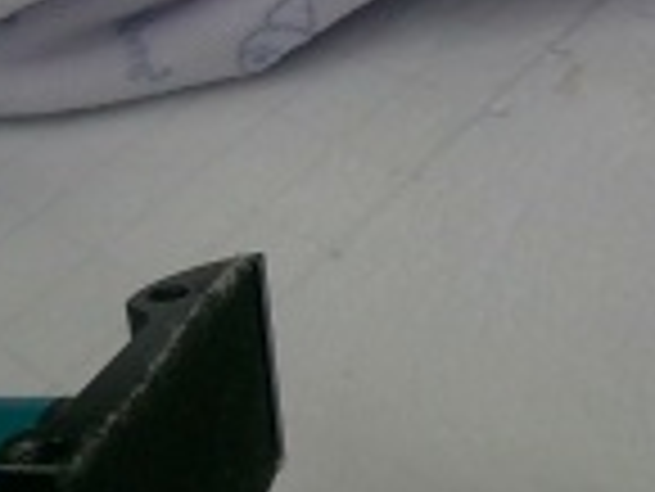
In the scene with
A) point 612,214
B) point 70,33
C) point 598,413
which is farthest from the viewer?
point 70,33

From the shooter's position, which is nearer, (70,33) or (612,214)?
(612,214)

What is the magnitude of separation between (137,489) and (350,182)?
126 mm

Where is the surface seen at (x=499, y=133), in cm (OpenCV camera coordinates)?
(3.5, -2.3, 19.7)

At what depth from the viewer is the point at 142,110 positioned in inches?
8.95

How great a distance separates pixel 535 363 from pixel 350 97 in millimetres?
83

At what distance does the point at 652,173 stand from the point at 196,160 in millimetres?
93

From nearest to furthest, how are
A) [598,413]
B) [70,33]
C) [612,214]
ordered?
[598,413], [612,214], [70,33]

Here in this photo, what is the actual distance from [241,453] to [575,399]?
0.237 ft

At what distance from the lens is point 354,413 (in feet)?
0.520

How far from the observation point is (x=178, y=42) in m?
0.224

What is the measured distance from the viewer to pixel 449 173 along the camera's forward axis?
192 mm

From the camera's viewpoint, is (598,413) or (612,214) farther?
(612,214)

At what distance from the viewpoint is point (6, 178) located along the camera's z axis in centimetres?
22.0

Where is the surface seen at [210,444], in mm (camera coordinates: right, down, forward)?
(-10, 17, 88)

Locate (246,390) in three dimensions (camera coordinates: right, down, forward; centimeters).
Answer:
(-0.7, 1.4, 9.7)

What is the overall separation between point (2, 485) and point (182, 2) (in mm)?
168

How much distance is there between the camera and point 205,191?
0.203 metres

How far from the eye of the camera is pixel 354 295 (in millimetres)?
176

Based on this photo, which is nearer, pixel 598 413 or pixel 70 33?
pixel 598 413

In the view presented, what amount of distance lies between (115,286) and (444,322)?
0.204 feet

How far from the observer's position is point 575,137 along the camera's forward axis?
191 millimetres

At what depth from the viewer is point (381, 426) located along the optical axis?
0.155 meters
